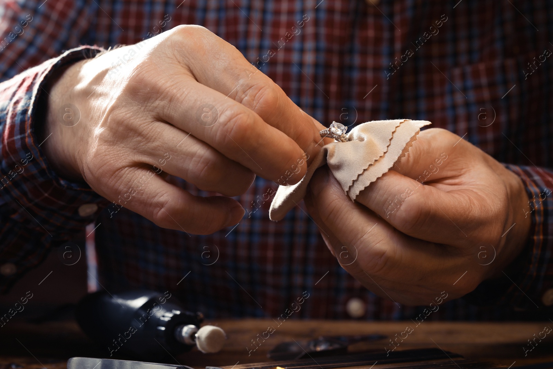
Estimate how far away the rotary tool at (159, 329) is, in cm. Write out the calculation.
Opposite edges: (81, 328), (221, 328)
Physical size across the line of sight: about 6.3 cm
Apparent size = 221 - 81 = 140 px
Focal length: about 1280 px
Depth = focal length * physical size / apparent size = 1280 * 6.3 / 140 = 57.6 cm
